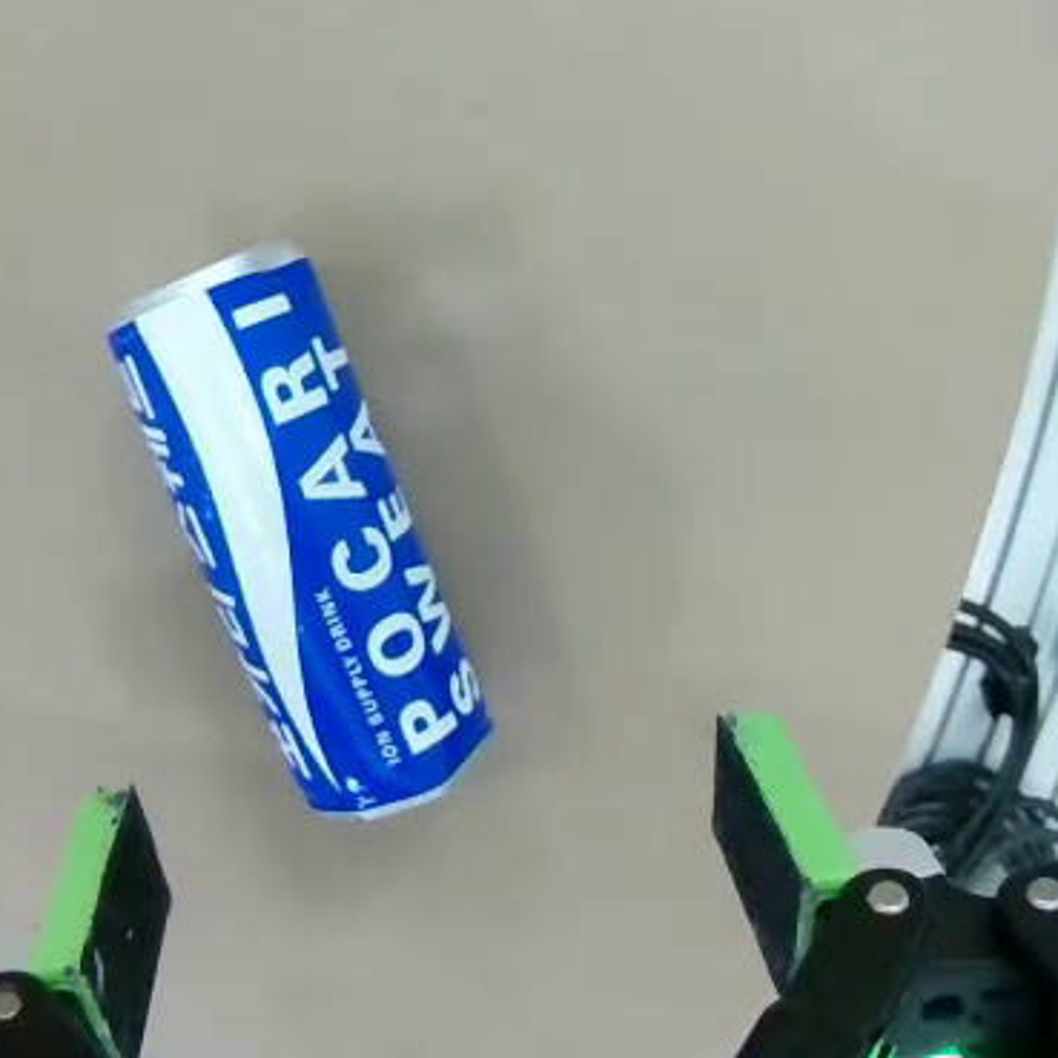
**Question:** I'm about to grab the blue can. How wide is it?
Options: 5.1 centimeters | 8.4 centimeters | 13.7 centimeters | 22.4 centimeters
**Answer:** 5.1 centimeters

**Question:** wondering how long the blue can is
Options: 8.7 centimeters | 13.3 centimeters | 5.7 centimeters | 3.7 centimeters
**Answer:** 13.3 centimeters

